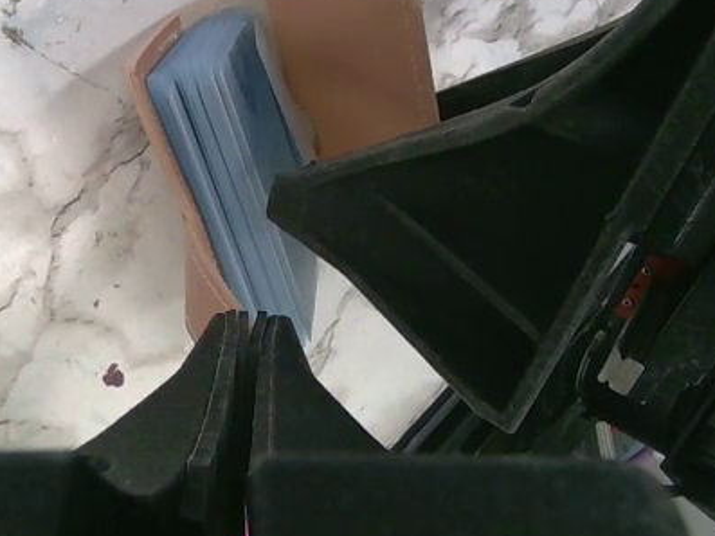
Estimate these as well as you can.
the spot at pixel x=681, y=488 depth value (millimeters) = 345
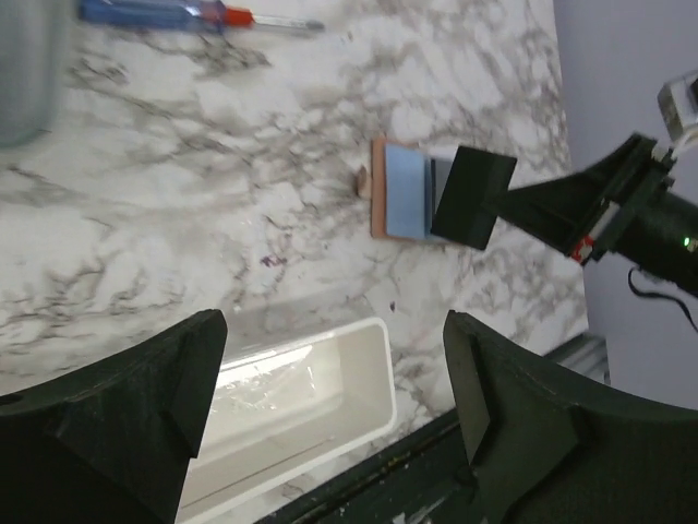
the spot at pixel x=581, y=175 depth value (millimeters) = 326
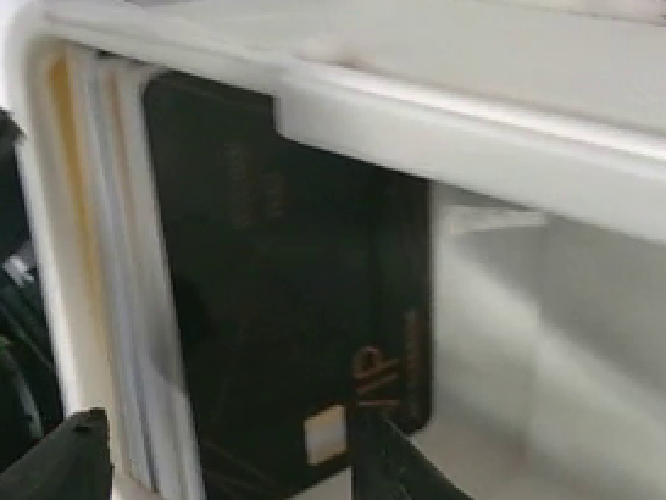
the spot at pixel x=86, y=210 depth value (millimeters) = 151
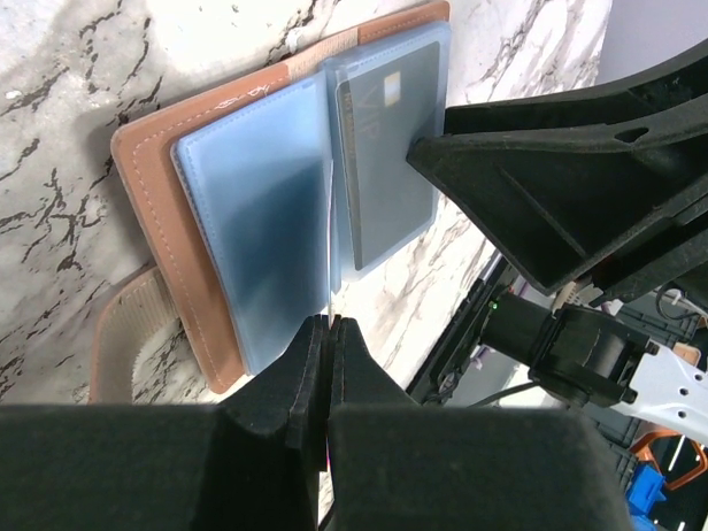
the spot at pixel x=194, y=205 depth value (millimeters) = 121
